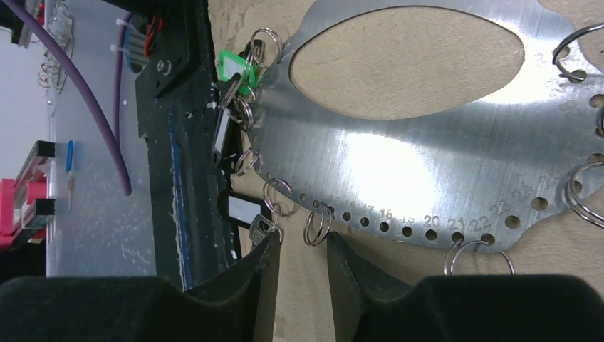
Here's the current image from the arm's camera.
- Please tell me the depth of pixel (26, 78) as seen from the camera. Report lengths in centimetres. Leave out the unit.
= 126.9
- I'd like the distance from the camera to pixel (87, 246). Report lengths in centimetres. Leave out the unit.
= 40.7
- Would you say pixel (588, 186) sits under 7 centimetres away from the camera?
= No
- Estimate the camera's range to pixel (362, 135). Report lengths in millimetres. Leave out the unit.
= 147
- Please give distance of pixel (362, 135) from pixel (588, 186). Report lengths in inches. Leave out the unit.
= 3.3
